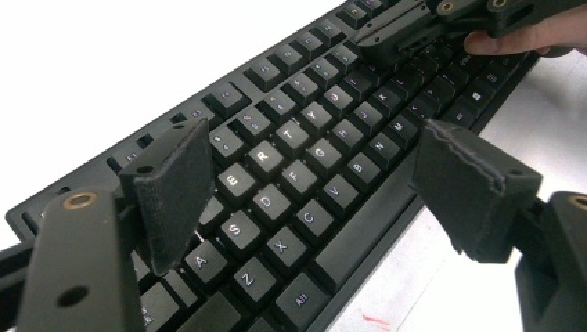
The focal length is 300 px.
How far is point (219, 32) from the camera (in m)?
0.213
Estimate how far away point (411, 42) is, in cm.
16.7
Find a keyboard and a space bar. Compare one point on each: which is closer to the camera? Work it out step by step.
Keyboard: pixel (314, 115), depth ≈ 16.4 cm
Space bar: pixel (339, 259), depth ≈ 13.4 cm
Comparison: 13.4 < 16.4
Answer: space bar
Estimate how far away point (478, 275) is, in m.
0.157
